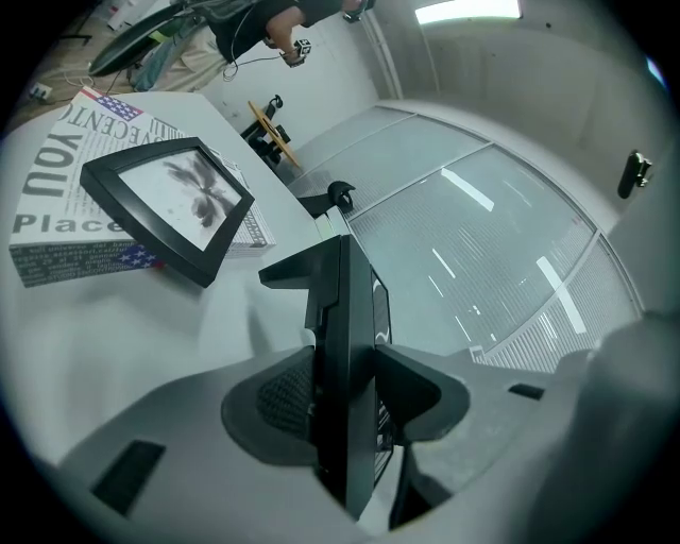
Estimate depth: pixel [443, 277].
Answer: 0.74 metres.
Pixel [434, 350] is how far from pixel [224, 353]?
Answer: 0.80 metres.
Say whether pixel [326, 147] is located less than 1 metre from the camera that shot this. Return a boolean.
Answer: False
